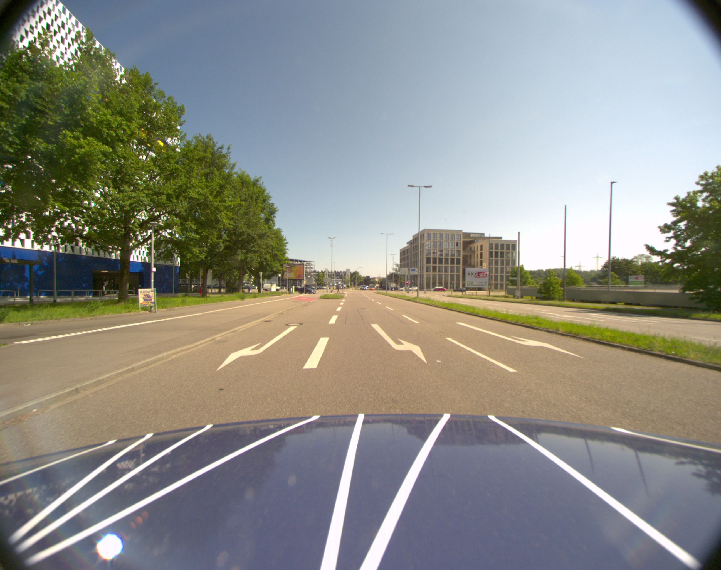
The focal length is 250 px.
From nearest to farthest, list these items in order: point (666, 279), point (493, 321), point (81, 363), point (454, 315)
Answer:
point (81, 363), point (493, 321), point (454, 315), point (666, 279)

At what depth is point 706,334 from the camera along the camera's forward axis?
382 inches

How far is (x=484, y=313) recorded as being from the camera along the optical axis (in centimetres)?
1396

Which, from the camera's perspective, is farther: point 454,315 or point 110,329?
point 454,315

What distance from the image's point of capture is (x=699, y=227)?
1803cm

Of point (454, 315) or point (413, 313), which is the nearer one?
point (454, 315)

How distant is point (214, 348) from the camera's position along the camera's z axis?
7279 millimetres

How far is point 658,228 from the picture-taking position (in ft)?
65.7

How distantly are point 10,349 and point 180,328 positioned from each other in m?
3.88

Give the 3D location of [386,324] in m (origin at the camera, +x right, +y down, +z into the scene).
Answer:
(1.06, 1.58, 10.88)

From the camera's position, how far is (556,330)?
822 centimetres

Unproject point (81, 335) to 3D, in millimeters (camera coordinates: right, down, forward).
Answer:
(-8549, 1457, 7713)

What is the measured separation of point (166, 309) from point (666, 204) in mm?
34553

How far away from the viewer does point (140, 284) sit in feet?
118

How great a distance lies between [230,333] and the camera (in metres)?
9.07

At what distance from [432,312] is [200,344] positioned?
39.1 feet

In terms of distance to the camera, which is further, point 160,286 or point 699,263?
point 160,286

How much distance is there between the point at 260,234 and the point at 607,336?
102 ft

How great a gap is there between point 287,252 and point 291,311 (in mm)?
30939

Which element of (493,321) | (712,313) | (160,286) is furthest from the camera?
(160,286)

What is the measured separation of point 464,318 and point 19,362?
46.0 feet

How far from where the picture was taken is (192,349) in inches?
274

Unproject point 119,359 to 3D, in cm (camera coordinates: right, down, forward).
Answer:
(-540, 160, 563)
